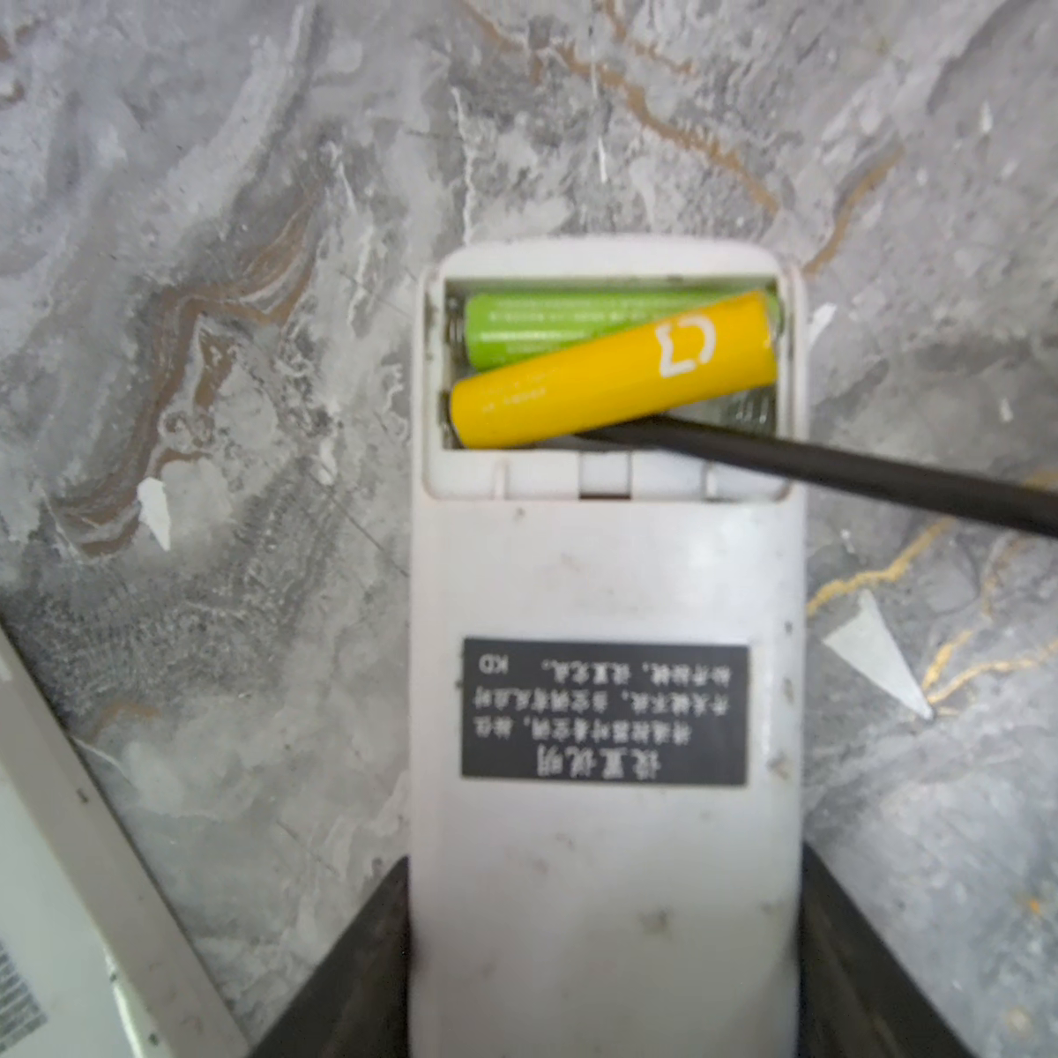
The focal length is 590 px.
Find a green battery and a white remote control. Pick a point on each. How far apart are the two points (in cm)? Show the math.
Green battery: at (549, 321), depth ≈ 8.0 cm
White remote control: at (605, 585), depth ≈ 7.7 cm
Offset in the image plane ≈ 3.4 cm
Depth offset = 8.0 - 7.7 = 0.3 cm
Straight-line distance = √(offset in the image plane² + depth offset²) = √(3.4² + 0.3²) = 3.4 cm
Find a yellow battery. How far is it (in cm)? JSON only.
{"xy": [614, 380], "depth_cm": 7.3}
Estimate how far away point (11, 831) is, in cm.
10.6
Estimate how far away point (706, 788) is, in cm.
7.6
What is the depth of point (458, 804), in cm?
7.7
